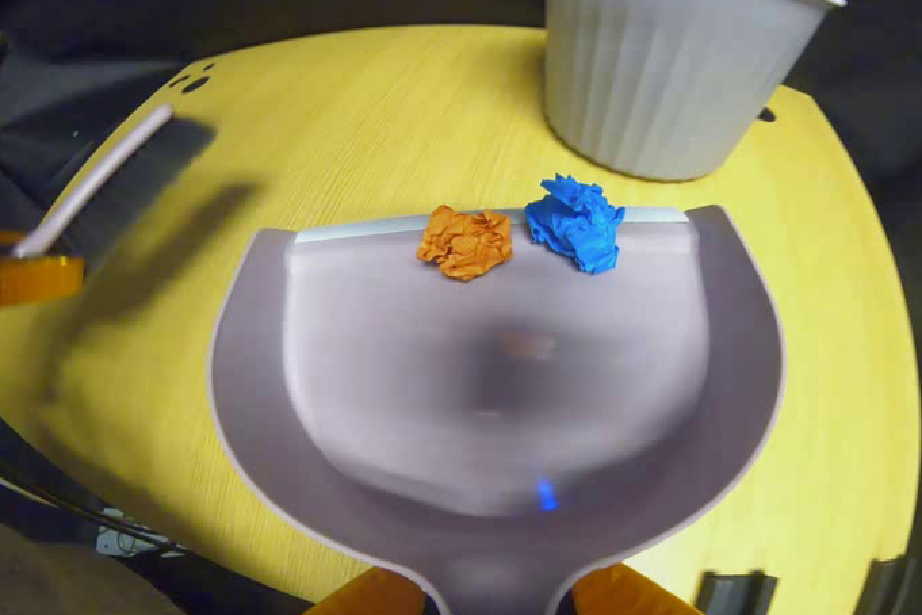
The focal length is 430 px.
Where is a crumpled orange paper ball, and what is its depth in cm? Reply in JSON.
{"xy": [466, 241], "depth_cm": 17.5}
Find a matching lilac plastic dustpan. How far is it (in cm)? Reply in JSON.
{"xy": [494, 397], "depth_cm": 17.1}
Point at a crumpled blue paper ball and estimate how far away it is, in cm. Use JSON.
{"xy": [577, 221], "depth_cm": 16.6}
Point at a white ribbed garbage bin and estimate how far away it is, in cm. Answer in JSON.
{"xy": [664, 58], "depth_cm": 16.4}
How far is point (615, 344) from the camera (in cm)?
17.0
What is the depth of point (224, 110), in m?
0.341
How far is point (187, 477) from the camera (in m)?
0.207
